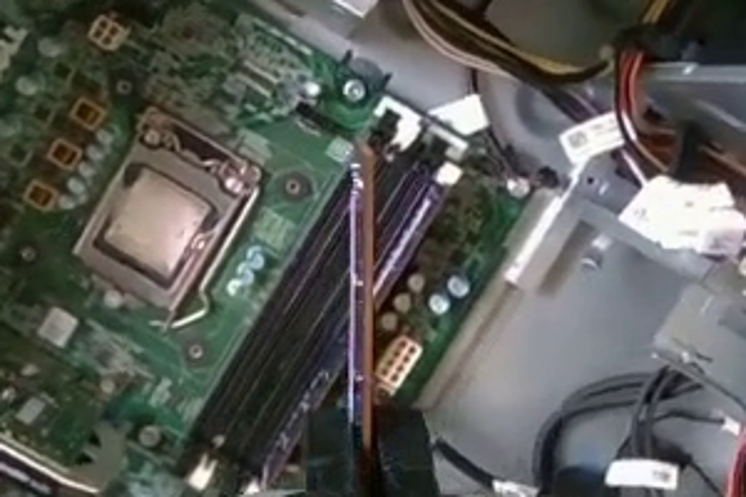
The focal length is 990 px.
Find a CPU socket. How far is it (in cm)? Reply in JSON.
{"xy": [180, 195], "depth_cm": 37.5}
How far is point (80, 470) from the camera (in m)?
0.326
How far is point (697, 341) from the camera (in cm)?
33.5
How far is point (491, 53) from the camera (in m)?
0.370
